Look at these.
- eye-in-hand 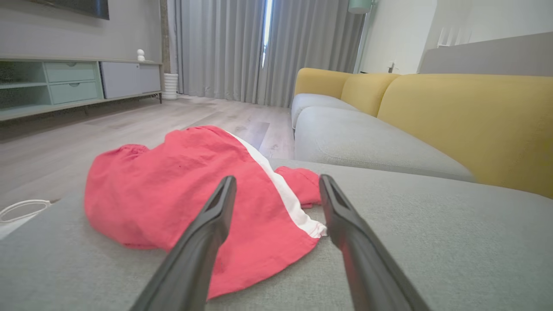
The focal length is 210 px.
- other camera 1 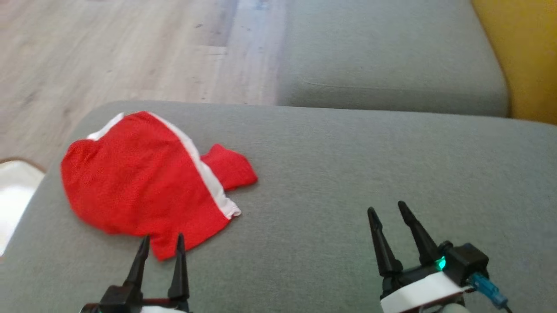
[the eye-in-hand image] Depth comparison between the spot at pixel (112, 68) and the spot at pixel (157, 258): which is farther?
The spot at pixel (112, 68) sits farther back.
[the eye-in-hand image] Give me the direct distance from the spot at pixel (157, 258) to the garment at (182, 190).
~2.8 inches
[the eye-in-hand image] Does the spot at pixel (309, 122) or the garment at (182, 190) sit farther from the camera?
Farther: the spot at pixel (309, 122)
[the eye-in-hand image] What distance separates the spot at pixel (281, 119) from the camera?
It's roughly 106.2 inches from the lens.
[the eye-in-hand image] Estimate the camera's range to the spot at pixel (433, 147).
37.8 inches or so.
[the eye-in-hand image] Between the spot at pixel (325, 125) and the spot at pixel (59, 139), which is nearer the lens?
Closer: the spot at pixel (325, 125)
